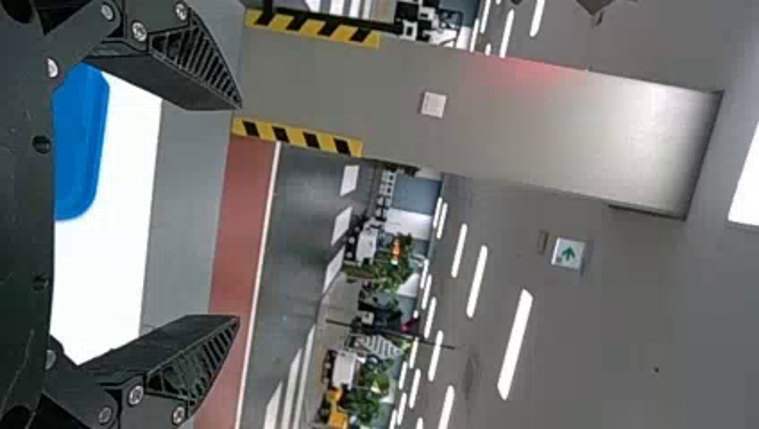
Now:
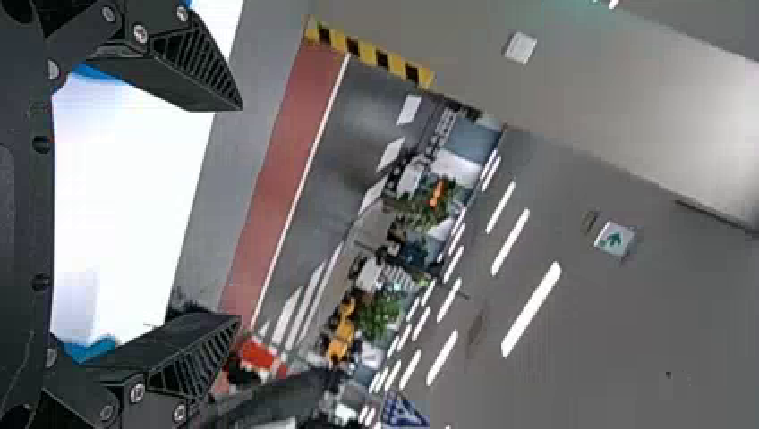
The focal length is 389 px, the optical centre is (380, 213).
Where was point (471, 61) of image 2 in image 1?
[393, 124]
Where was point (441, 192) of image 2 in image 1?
[399, 249]
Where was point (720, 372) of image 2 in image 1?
[699, 354]
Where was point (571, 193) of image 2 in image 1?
[519, 221]
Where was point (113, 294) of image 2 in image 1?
out of view
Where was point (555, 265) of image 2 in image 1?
[525, 292]
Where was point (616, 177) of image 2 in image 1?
[552, 197]
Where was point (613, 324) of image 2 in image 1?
[593, 335]
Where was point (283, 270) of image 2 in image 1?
[258, 371]
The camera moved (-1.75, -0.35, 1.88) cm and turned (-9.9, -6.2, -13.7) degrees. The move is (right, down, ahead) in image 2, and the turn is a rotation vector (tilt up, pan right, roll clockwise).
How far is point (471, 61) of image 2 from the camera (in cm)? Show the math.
Same point in image 1: (393, 124)
Lens distortion: small
Without the rotation = (393, 124) rotated by (9.9, 6.2, 13.7) degrees = (468, 60)
Shift in x = 468 - 471 = -3 px, too small to triangulate
Depth: about 208.4 cm
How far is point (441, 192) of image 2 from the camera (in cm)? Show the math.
Same point in image 1: (399, 249)
Lens distortion: small
Without the rotation = (399, 249) rotated by (9.9, 6.2, 13.7) degrees = (440, 191)
Shift in x = 440 - 441 = -1 px, too small to triangulate
Depth: about 1025.6 cm
